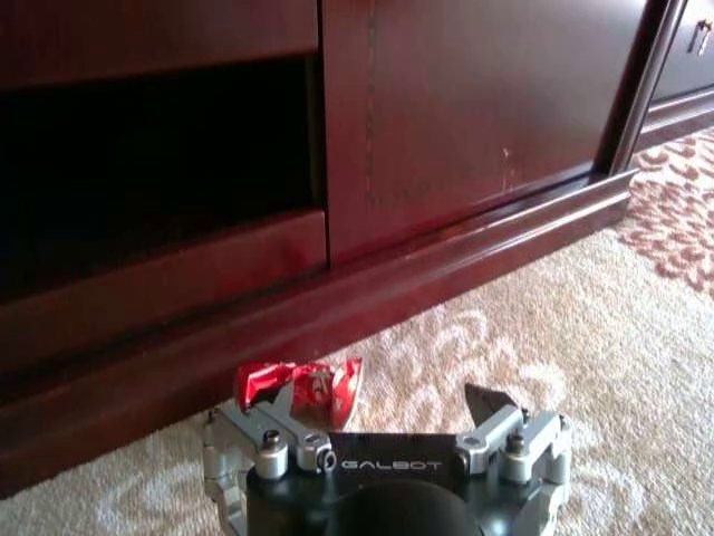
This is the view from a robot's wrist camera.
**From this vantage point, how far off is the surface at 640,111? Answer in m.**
0.519 meters

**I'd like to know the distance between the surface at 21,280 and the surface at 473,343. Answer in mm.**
427 millimeters

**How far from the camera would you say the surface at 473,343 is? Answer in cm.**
42.3 centimeters

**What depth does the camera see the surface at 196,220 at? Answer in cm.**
34.3 centimeters

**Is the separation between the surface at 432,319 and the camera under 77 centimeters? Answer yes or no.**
Yes

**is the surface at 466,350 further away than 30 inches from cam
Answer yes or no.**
No

